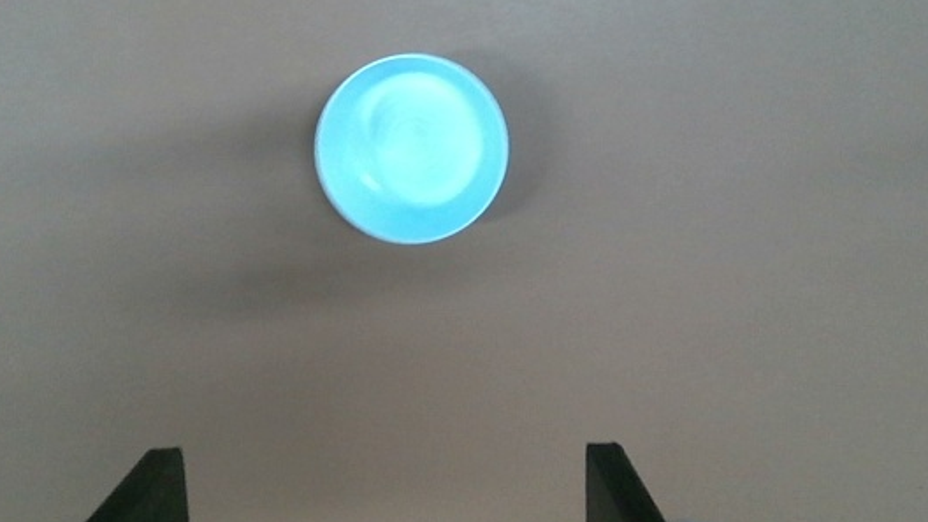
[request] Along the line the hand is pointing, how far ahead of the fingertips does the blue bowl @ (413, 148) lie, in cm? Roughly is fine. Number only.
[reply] 31
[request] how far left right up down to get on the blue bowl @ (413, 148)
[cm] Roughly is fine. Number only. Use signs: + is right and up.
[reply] [0, 7]
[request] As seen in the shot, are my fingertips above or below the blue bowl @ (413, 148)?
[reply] below
